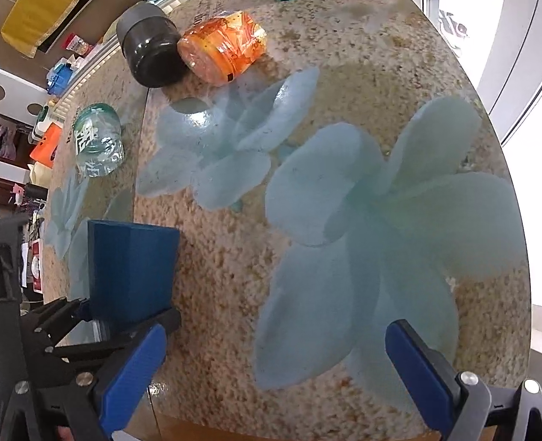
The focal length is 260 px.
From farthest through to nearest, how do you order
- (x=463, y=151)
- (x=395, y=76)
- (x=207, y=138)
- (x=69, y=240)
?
1. (x=69, y=240)
2. (x=207, y=138)
3. (x=395, y=76)
4. (x=463, y=151)

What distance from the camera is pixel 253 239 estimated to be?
7.31 inches

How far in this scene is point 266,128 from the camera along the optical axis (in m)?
0.200

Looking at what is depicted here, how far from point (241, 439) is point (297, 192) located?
201mm

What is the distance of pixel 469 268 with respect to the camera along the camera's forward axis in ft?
0.414

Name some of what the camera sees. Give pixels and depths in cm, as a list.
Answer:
- orange cup (221, 47): 17.5 cm
- black cup (148, 52): 20.8 cm
- round flower-patterned table (318, 255): 16.6 cm

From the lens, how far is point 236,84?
22.4 centimetres

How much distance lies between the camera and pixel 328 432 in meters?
0.136

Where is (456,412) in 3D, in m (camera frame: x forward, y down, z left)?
(0.046, 0.054, -0.054)

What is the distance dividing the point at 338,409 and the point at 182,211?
19.7 cm

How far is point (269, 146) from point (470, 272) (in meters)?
0.167

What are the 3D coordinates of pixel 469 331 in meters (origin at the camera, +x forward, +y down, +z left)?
(0.118, 0.065, -0.124)

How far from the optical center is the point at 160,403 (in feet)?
0.635

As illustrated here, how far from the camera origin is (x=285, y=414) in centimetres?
15.1

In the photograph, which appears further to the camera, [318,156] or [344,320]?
[318,156]

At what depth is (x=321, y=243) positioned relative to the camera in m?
0.167

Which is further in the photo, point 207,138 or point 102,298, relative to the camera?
point 207,138

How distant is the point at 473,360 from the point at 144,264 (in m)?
0.229
